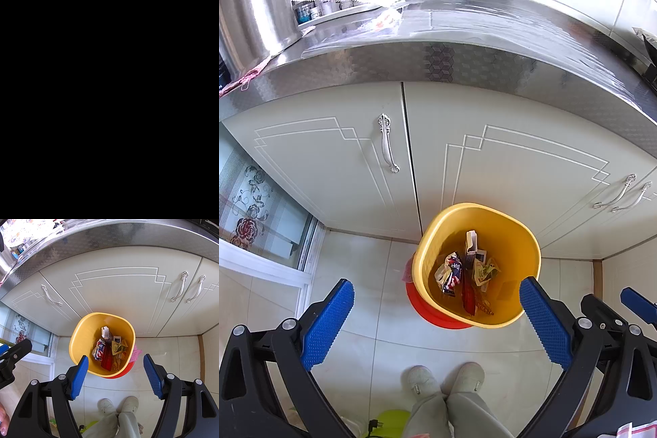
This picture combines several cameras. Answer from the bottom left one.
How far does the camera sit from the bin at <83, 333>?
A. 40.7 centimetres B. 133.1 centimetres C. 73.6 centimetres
A
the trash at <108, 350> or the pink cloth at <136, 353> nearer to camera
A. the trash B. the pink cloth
A
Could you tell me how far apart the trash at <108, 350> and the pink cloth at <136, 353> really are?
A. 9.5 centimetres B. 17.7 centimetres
B
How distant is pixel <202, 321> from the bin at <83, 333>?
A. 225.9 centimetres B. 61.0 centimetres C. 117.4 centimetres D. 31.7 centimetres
B
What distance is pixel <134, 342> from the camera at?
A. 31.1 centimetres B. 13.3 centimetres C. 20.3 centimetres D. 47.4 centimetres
A
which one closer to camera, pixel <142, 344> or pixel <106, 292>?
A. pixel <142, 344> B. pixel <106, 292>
B
